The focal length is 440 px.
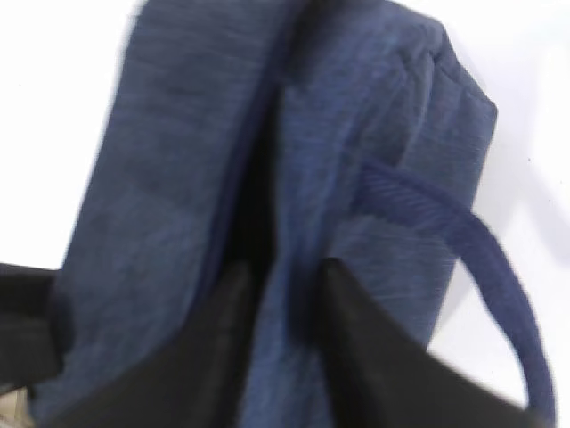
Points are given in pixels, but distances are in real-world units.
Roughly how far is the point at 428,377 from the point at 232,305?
0.04 m

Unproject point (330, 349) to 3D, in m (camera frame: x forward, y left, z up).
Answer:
(0.076, -0.008, -0.026)

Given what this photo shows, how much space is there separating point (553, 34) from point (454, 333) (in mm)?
196

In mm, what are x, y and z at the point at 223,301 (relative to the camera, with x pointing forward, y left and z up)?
(89, 13, -21)

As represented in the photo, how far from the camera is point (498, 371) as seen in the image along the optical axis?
270 mm

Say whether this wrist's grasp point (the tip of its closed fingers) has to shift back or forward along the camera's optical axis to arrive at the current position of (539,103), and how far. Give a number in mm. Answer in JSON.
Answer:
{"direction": "forward", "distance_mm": 150}

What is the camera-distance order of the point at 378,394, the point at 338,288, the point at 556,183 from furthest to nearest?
the point at 556,183 > the point at 338,288 > the point at 378,394

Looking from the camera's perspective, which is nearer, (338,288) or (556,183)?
(338,288)

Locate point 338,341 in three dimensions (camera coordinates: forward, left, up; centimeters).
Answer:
(7.9, -0.9, -2.6)

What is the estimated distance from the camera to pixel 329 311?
0.09m

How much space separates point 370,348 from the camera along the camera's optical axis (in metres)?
0.07

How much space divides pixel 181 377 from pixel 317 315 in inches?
1.21

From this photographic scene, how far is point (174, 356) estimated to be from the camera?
73 millimetres

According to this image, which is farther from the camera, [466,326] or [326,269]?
[466,326]

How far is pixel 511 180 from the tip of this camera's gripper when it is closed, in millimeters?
212

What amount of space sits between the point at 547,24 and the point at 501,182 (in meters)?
0.10

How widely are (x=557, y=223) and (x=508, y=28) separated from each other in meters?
0.13

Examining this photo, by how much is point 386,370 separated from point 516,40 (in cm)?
27.7

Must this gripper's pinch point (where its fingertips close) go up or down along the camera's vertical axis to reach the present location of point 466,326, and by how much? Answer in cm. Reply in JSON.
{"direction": "down", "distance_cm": 5.7}

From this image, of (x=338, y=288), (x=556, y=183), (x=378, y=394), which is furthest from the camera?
(x=556, y=183)

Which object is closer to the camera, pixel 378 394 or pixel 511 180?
pixel 378 394

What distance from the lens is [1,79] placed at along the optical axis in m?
0.46

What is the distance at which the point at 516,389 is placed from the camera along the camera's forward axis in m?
0.27

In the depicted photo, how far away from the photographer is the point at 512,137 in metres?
0.28

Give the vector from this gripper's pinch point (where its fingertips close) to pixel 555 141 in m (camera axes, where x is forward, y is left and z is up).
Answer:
(0.144, -0.163, 0.059)

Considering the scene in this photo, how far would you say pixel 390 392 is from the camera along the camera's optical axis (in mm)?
62

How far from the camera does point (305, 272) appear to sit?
0.11 meters
